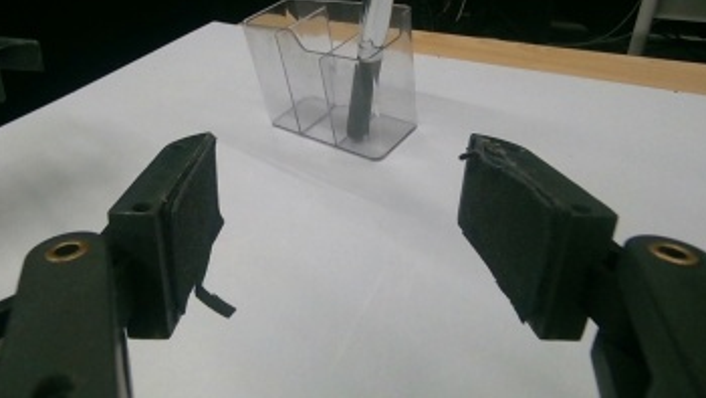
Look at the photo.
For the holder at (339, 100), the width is 13.1 centimeters.
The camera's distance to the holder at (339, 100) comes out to 32.6 centimeters.
